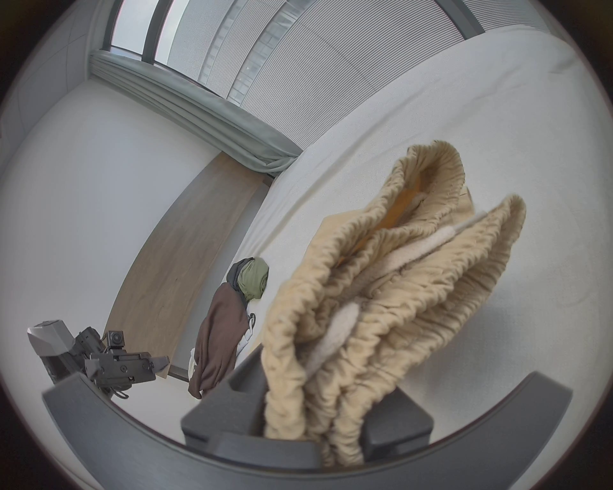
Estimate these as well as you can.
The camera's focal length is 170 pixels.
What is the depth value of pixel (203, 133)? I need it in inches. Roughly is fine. 36 inches
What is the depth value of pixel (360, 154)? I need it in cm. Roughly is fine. 34 centimeters
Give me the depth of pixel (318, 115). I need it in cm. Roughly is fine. 88 centimeters
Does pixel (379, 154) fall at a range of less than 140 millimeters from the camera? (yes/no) No
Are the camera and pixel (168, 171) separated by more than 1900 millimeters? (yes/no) No
